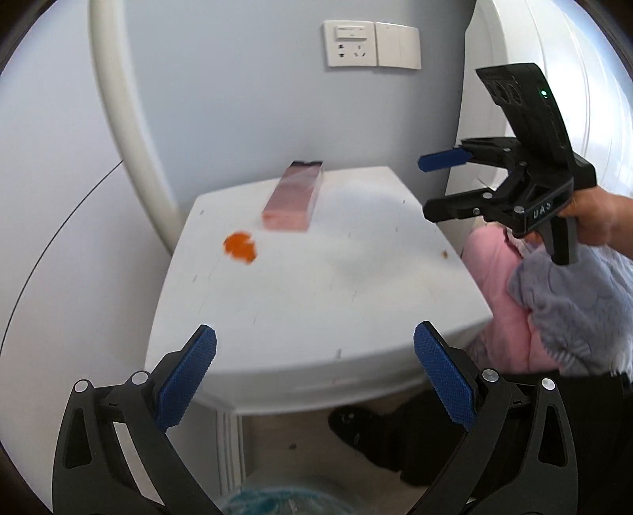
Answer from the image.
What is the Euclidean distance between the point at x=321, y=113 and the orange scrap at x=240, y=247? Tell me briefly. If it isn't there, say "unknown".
0.258 m
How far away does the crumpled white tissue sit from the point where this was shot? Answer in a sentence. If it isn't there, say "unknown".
unknown
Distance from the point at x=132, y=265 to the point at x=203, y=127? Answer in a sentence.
I get 0.259 m.
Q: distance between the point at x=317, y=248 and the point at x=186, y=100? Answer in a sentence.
It comes to 0.324 m.
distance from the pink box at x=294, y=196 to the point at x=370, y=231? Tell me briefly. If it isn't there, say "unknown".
Straight line: 0.111 m.
